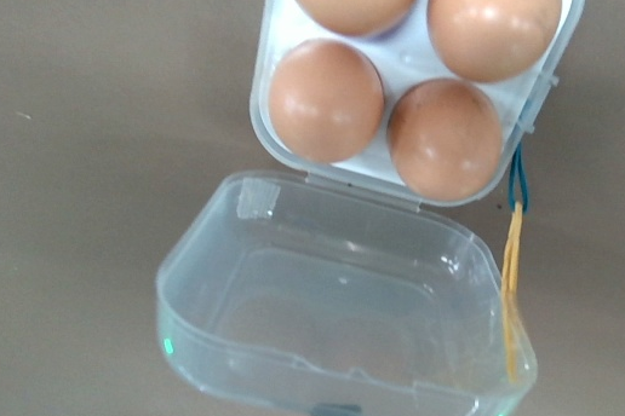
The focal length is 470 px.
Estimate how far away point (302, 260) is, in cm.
22.2
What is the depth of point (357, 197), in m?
0.217
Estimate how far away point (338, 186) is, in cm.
21.5
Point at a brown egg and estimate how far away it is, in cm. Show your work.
Location: (496, 9)
Endpoints: (429, 21), (558, 21)
Apparent size = 558 - 429 = 129 px
Actual size ~ 4.0 cm
Depth = focal length * actual size / apparent size = 470 * 4.0 / 129 = 14.6 cm
